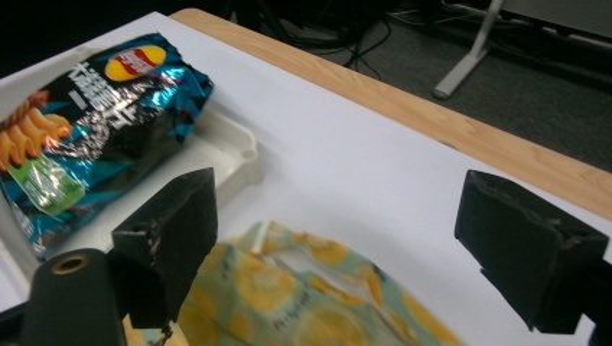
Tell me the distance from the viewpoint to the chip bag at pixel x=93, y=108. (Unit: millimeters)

278 millimeters

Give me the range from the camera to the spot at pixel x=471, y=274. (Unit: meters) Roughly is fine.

0.26 meters

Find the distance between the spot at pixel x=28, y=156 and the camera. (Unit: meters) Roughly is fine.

0.26 meters

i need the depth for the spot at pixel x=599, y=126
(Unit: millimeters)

1225 millimeters

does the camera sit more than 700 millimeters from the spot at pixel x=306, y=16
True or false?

True

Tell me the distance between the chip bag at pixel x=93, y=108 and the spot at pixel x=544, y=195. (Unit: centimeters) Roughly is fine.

43 centimeters

